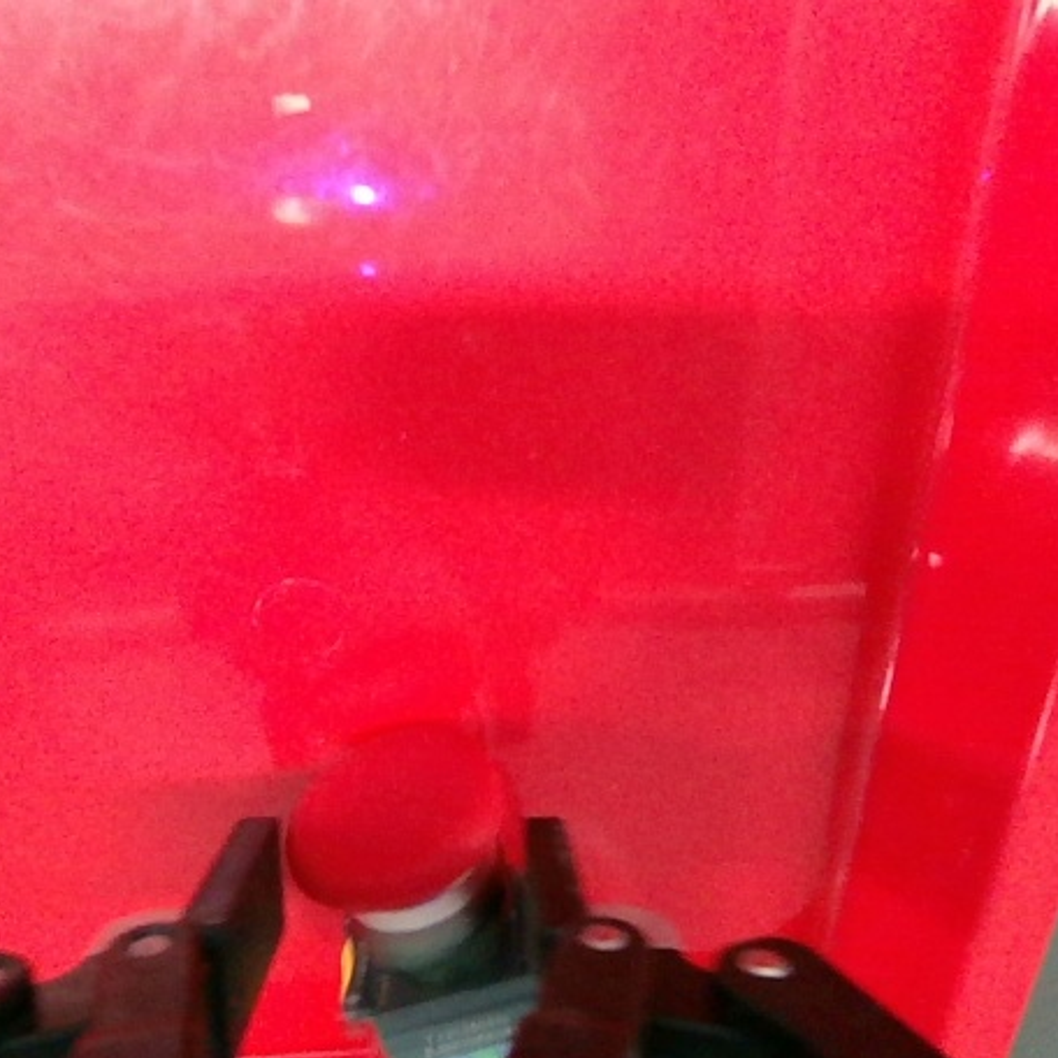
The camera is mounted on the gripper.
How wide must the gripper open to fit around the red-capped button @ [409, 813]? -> 1.5 in wide.
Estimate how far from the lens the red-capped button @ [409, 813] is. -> That's 5.9 in.
